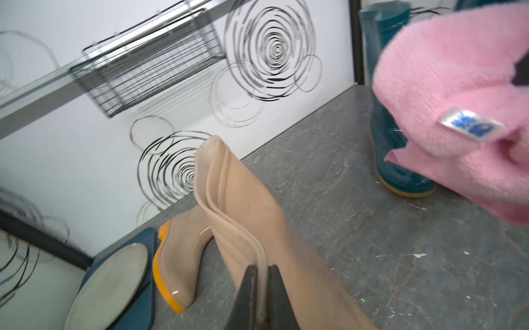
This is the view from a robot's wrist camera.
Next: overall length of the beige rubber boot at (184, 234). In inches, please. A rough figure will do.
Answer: That's around 9 inches.
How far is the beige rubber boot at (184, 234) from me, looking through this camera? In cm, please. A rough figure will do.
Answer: Close to 43 centimetres.
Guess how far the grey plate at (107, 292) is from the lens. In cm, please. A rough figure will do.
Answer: It's about 45 centimetres away.
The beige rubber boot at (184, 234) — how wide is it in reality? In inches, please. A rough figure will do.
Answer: About 4 inches, judging by the image.
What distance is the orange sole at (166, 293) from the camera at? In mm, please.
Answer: Around 318 millimetres.
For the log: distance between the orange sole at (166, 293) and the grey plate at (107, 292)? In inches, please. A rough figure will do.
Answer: That's roughly 10 inches.
